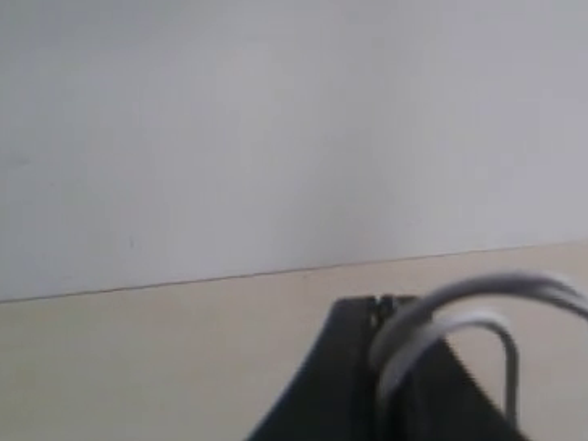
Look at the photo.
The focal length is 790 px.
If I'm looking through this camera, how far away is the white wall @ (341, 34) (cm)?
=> 55.4 cm.
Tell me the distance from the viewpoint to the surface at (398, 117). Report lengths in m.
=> 0.622 m.
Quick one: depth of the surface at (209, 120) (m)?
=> 0.568 m.
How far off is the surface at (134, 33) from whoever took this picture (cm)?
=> 50.6 cm.
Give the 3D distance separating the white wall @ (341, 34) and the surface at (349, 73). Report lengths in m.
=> 0.034 m.
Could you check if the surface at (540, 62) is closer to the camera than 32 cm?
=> No.
